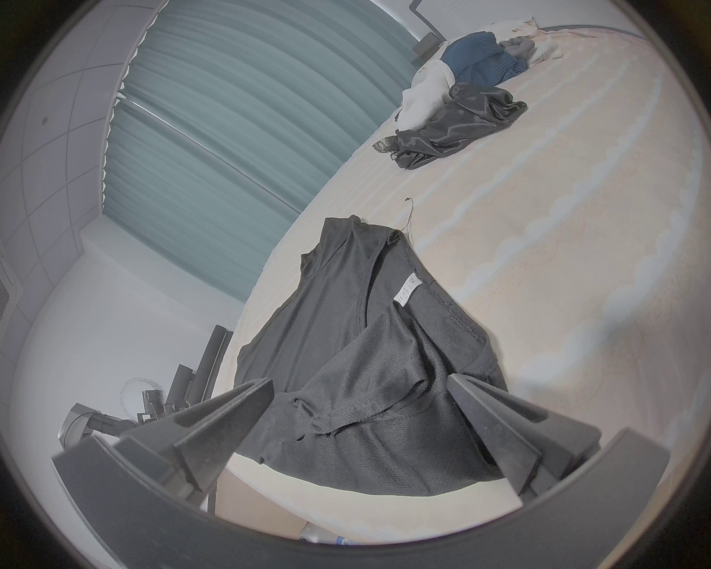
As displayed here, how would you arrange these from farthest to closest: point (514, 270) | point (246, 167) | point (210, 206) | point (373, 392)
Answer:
point (210, 206)
point (246, 167)
point (373, 392)
point (514, 270)

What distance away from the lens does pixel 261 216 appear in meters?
1.655

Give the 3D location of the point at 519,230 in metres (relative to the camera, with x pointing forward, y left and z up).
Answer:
(0.114, -0.123, 0.040)

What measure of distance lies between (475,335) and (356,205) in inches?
15.51

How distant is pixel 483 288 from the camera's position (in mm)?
120

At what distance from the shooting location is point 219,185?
4.562ft

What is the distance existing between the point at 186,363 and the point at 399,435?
2604mm

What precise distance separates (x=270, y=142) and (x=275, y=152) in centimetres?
9.4

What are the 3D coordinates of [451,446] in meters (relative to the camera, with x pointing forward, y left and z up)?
(0.080, -0.054, -0.091)

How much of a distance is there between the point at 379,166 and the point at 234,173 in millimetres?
1534

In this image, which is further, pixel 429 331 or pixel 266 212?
pixel 266 212

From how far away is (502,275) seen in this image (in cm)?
11.2

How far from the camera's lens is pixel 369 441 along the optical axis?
0.392 feet

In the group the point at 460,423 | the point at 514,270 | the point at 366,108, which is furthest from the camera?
the point at 366,108

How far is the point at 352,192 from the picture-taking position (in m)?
0.523

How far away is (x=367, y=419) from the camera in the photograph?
130 mm

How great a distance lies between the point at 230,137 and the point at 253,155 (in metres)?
0.243

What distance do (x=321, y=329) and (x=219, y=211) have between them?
198.7cm

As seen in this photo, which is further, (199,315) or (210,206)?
(199,315)

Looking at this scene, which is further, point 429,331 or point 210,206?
point 210,206

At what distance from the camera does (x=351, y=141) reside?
1263mm

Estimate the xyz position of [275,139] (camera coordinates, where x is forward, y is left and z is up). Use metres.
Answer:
(1.195, 0.611, 1.104)

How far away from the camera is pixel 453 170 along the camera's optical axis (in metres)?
0.209
